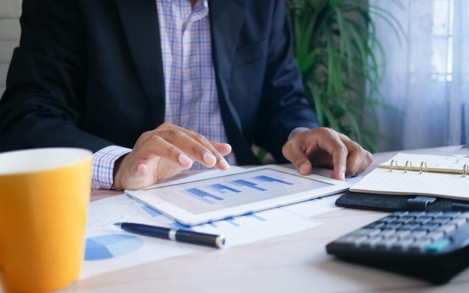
| depth at the tablet | 947mm |
| depth at the black pen | 775mm |
| depth at the point at (51, 6) | 1304mm |
| depth at the point at (23, 161) | 695mm |
| depth at the point at (149, 49) | 1317mm |
| depth at the point at (82, 8) | 1297mm |
